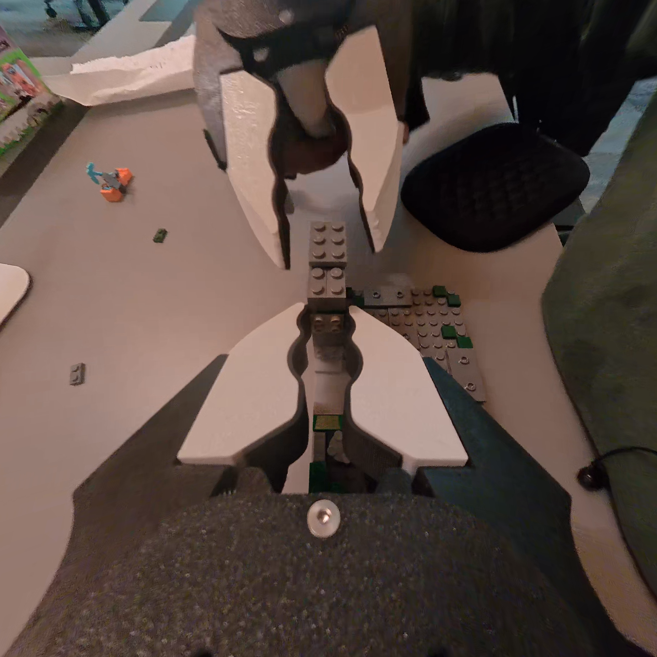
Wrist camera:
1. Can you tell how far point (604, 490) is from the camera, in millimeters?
172 mm
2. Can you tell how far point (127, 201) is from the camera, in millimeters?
303 mm
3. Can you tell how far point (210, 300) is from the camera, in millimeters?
243 mm
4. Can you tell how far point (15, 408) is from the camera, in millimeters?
206 mm
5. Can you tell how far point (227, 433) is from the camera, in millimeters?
68 mm
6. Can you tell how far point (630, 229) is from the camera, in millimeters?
177 mm
